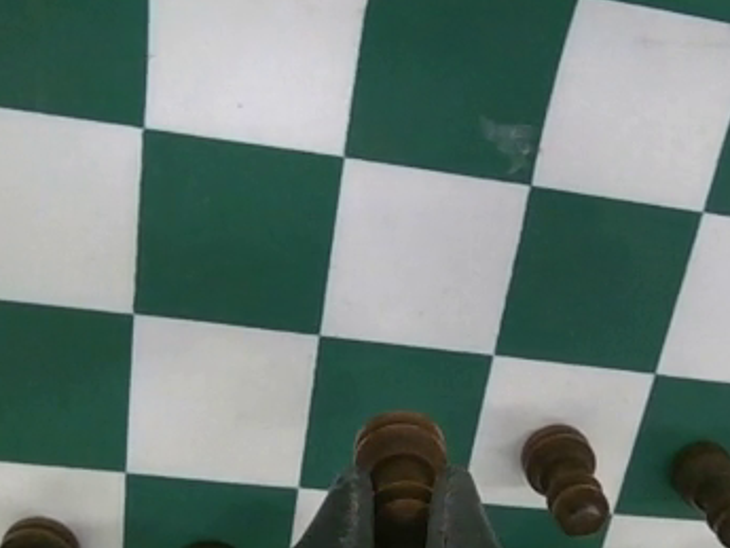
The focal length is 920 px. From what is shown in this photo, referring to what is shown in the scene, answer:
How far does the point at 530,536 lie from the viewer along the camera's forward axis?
0.209 meters

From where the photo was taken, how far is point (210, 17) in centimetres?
17.0

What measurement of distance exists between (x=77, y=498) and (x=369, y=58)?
0.112 metres

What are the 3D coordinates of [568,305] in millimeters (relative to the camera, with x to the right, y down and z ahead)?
(43, 7, 190)

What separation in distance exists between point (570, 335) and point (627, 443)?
0.103ft

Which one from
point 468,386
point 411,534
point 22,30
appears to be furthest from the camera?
point 468,386

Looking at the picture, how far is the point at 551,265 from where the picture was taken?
187 mm

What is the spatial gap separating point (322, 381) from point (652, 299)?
0.236 ft

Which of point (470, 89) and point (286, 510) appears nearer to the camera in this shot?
point (470, 89)

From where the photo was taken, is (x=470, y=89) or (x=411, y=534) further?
(x=470, y=89)

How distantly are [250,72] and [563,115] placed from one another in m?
0.059

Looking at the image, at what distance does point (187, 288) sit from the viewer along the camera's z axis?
0.187 m

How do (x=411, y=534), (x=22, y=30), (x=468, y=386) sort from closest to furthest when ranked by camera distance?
(x=411, y=534) < (x=22, y=30) < (x=468, y=386)

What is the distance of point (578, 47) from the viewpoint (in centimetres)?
17.3

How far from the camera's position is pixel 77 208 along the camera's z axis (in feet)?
0.593

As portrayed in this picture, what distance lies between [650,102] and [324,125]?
0.063 meters

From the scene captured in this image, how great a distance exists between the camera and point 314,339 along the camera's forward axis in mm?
191

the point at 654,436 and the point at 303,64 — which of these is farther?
the point at 654,436

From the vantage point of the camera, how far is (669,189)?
0.600 ft

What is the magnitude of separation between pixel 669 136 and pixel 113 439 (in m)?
0.130

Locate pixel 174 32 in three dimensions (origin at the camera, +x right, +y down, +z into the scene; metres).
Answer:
(-0.033, -0.042, 0.171)

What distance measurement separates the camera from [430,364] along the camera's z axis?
7.63 inches

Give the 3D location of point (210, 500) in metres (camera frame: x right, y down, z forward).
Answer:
(-0.034, 0.050, 0.203)
